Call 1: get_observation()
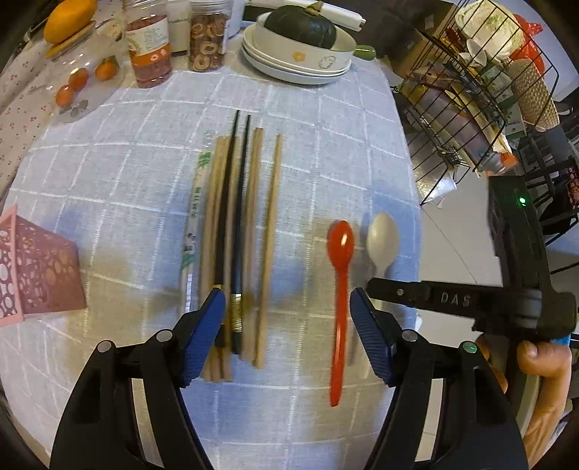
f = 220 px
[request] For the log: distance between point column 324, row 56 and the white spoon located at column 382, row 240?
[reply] 0.238 m.
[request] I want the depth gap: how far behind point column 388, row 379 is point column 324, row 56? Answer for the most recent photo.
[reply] 0.155 m.
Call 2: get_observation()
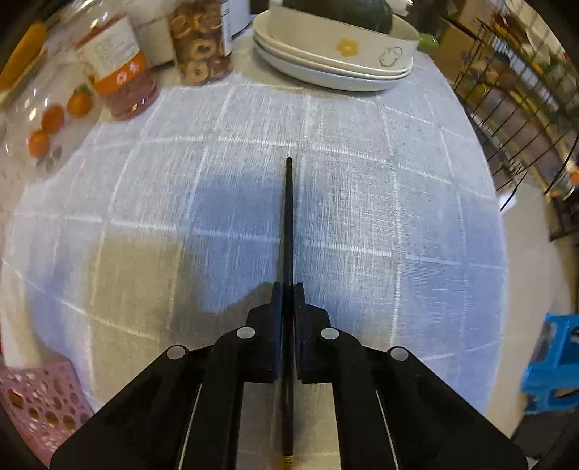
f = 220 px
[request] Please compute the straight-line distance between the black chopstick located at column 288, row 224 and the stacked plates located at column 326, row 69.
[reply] 0.130 m.
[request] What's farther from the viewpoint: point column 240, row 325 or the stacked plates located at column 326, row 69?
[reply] The stacked plates located at column 326, row 69.
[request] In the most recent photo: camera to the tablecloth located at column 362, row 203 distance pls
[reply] 0.142 m.
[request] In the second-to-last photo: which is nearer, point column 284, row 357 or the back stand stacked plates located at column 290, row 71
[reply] Point column 284, row 357.
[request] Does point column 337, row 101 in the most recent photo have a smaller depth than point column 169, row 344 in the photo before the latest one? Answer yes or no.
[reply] No.
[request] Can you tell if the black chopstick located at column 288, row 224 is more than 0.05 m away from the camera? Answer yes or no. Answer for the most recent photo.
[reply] Yes.
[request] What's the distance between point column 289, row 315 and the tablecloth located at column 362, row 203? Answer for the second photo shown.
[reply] 0.086 m.
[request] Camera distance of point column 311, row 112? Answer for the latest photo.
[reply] 0.162 m.
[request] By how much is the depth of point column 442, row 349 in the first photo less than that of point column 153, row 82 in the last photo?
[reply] 0.083 m.
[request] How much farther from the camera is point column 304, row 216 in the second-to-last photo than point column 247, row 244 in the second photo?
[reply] 0.087 m.
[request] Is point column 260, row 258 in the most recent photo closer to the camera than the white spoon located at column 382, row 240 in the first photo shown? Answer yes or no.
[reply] Yes.
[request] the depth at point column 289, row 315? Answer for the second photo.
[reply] 0.112 m.
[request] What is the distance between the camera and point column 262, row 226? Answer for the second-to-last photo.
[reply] 0.202 m.
